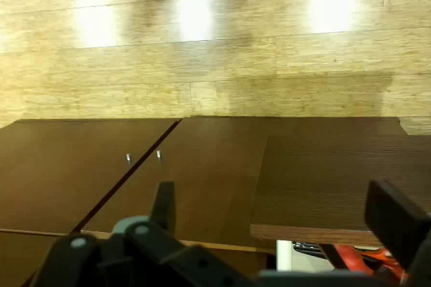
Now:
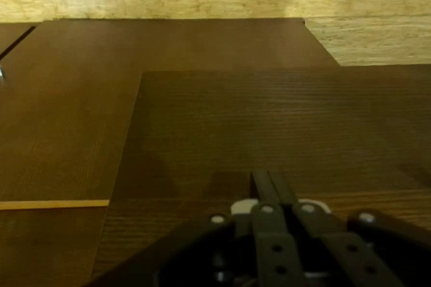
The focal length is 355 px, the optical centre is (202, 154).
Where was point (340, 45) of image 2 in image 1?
out of view
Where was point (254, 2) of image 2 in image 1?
[352, 104]
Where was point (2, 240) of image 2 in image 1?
hidden
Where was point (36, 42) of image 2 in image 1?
[180, 133]
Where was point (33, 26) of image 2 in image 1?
[177, 121]
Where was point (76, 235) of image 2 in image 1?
hidden
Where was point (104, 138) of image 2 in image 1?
[232, 204]
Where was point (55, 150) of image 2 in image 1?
[200, 209]
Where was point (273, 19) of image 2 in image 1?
[370, 117]
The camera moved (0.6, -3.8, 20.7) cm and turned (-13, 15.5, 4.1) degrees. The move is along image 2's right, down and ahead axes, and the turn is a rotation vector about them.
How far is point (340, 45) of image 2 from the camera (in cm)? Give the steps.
Same point in image 1: out of view, so can't triangulate
Estimated depth ≈ 107.4 cm
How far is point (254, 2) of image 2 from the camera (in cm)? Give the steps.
Same point in image 1: (352, 104)
Lens distortion: small
Without the rotation = (352, 104) rotated by (13, -15.5, -4.1) degrees = (247, 17)
Parallax in y = 17 − 2 = 15 px
Pixels from centre = 17 − 154 = -137 px
Depth = (focal length × move down − pixels from centre × move ahead) ÷ parallax = (355 × (-3.8) − (-137) × 20.7) ÷ 15 = (-1349 − (-2835.9)) ÷ 15 = 1486.9 ÷ 15 = 99.1 cm
